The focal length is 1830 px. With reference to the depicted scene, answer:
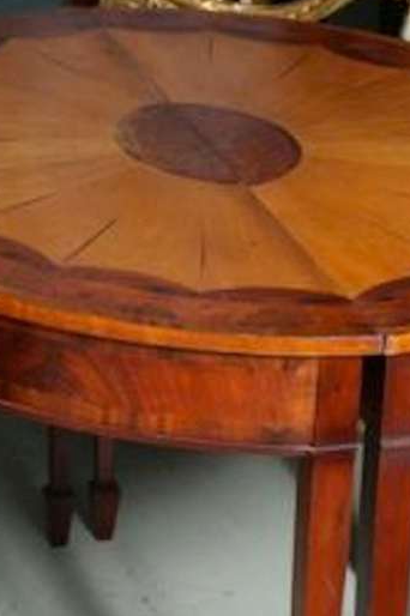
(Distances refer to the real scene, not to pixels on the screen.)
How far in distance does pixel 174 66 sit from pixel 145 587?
75 cm

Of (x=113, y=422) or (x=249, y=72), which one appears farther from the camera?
(x=249, y=72)

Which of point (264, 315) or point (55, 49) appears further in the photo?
point (55, 49)

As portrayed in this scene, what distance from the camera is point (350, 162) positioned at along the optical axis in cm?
185

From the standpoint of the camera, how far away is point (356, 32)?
2.26m

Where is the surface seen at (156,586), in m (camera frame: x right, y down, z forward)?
(-0.07, 0.38, 2.48)

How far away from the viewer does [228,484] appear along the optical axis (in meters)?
2.76

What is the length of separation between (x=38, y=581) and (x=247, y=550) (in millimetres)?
305

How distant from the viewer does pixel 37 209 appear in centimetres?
169

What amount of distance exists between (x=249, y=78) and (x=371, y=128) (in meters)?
0.21

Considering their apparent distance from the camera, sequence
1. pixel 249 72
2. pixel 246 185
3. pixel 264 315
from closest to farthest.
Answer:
pixel 264 315, pixel 246 185, pixel 249 72

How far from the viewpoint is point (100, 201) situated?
5.63 feet

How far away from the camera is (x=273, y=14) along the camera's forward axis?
8.60ft

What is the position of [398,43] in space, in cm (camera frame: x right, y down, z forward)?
(23, -31, 222)

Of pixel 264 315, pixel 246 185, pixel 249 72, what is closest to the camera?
pixel 264 315

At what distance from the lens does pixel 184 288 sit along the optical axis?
154 centimetres

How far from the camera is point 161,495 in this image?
2705mm

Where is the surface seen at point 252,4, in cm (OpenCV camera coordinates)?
(7, -48, 291)

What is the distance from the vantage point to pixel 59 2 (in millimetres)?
5136

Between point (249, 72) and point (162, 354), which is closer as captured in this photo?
point (162, 354)

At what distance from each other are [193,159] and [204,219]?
0.16 m

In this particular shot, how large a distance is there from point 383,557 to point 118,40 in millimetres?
827

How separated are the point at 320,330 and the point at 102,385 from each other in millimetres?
192
